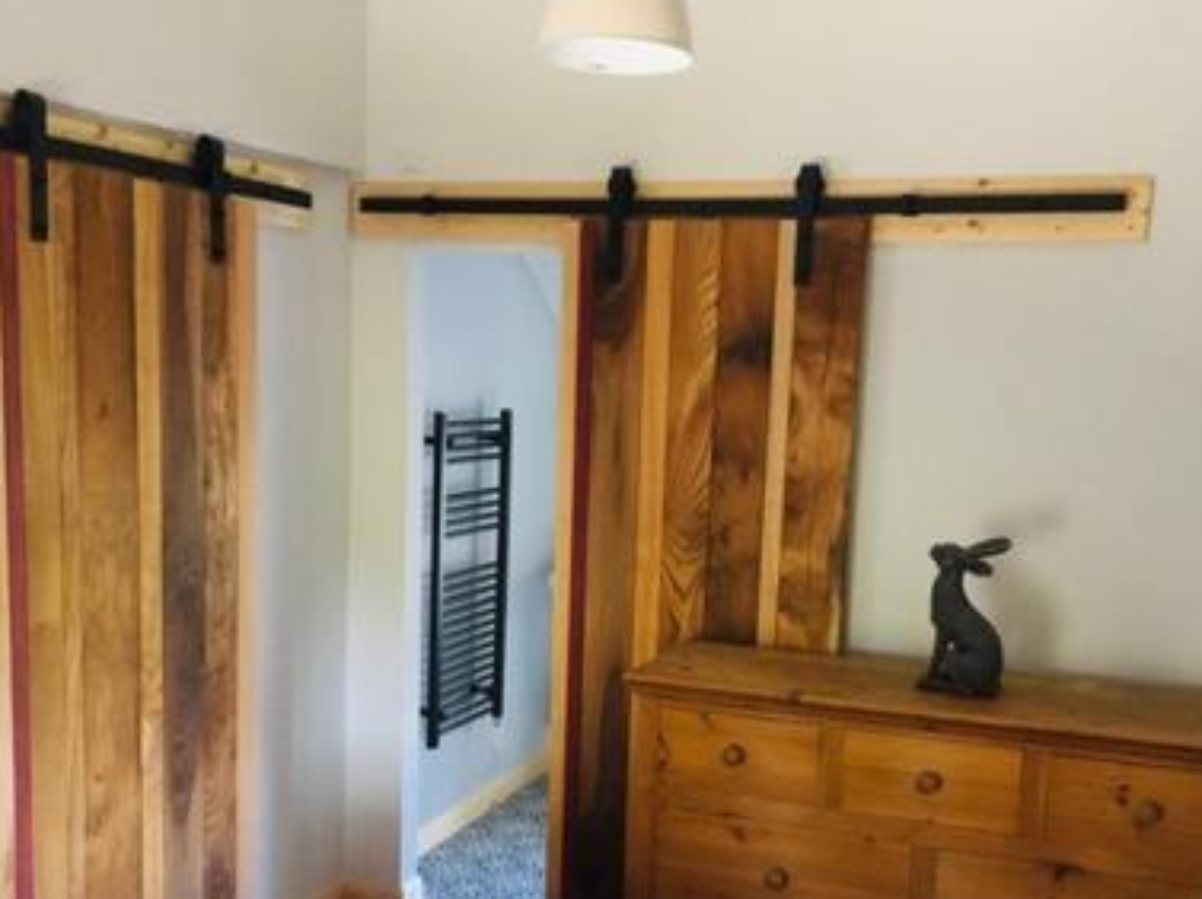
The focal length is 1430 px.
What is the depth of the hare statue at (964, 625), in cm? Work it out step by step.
Edge pixels: (984, 539), (971, 697)
True size ≈ 36.4 cm
Apparent size = √((984 − 971)² + (697 − 539)²) = 159 px
Depth = focal length × true size / apparent size = 1430 × 36.4 / 159 = 327.4 cm
